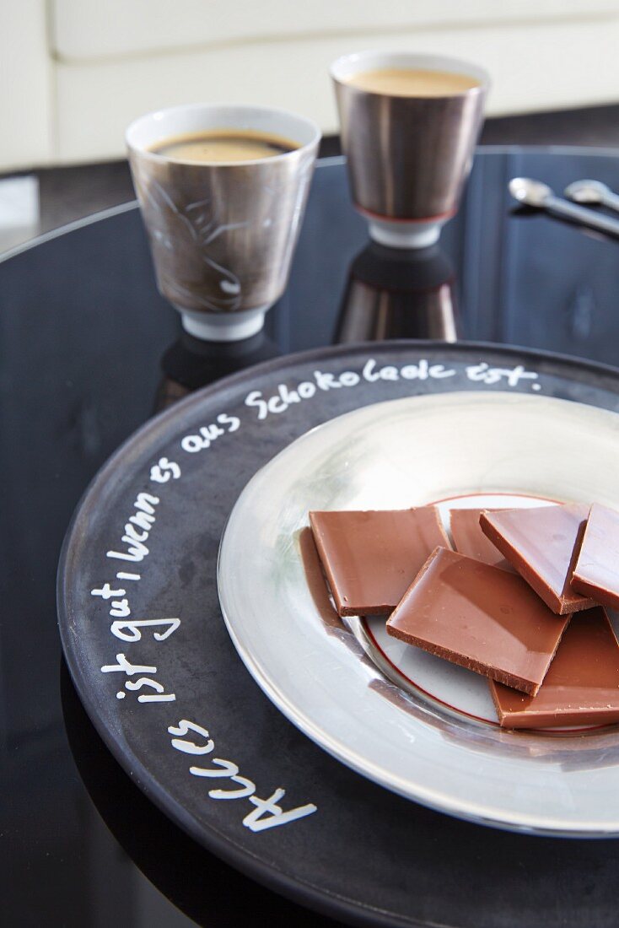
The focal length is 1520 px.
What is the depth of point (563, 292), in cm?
65.5
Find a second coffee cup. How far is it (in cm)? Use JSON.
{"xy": [407, 138], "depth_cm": 66.8}
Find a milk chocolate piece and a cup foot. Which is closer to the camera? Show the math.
Milk chocolate piece: at (478, 620), depth ≈ 44.7 cm
Cup foot: at (223, 324), depth ≈ 62.6 cm
Compare the depths: 44.7 < 62.6
Answer: milk chocolate piece
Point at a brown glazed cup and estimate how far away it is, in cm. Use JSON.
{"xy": [223, 215], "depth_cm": 59.7}
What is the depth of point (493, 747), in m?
0.424
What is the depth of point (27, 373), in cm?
59.2
